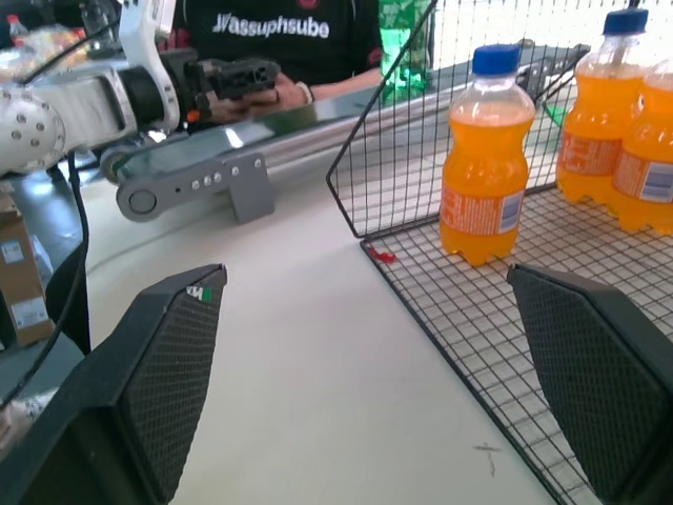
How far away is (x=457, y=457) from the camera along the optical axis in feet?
0.684

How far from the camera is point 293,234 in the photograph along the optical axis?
1.315ft

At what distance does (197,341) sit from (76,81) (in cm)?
33.6

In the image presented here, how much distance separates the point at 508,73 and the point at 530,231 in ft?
0.486

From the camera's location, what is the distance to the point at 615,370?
0.065m

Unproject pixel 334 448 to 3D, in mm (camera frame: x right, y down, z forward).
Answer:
(1, 105, 220)

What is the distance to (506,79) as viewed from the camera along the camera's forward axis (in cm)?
26.6

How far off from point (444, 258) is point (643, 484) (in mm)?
288

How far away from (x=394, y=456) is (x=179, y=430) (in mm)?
169

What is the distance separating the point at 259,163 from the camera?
40.8 cm

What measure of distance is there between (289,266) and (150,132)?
0.190m

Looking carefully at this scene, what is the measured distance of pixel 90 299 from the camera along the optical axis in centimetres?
35.4

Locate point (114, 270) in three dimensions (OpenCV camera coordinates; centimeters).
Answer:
(-20.4, 1.7, 38.5)

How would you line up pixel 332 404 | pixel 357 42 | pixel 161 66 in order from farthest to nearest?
pixel 357 42
pixel 161 66
pixel 332 404

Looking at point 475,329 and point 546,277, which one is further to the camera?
point 475,329

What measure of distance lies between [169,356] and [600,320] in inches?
2.84

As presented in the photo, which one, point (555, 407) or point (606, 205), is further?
point (606, 205)

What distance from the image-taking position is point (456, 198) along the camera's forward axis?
30.8 cm

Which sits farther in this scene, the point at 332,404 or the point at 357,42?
the point at 357,42

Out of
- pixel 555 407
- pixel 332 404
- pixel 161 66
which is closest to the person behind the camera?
pixel 555 407

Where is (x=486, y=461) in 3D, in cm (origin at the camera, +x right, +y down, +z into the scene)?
(7.7, 10.4, 20.5)

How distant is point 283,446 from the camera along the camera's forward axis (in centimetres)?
22.3

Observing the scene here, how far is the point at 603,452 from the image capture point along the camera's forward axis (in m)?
0.068
